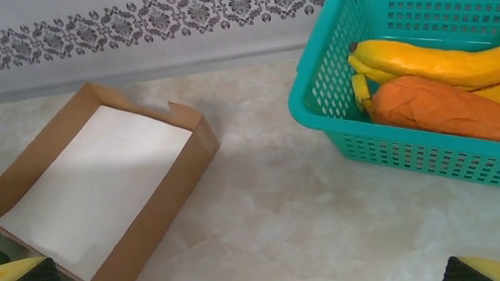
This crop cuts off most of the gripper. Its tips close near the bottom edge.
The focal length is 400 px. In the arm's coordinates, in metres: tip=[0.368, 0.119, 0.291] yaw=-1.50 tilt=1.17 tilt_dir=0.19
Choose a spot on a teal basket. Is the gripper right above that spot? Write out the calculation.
Teal basket: pixel (331, 83)
Spot straight below the gripper: below the picture
Error right in the picture ≈ 0.031 m
Error up in the picture ≈ 0.268 m
Picture right, in the arm's axes = (cos(yaw), sin(yaw)) = (cos(-1.50), sin(-1.50)) = (0.071, -0.997)
Picture up, in the arm's axes = (-sin(yaw), cos(yaw)) = (0.997, 0.071)
Move = error right × picture right + error up × picture up = 0.031 × (0.071, -0.997) + 0.268 × (0.997, 0.071) = (0.269, -0.012) m
Goal = tip + move = (0.368, 0.119) + (0.269, -0.012) = (0.637, 0.107) m
Distance to move = √(0.269² + (-0.012)²) = 0.269 m
Lined up (within 0.02 m)? 0.269 ≥ 0.02, so no
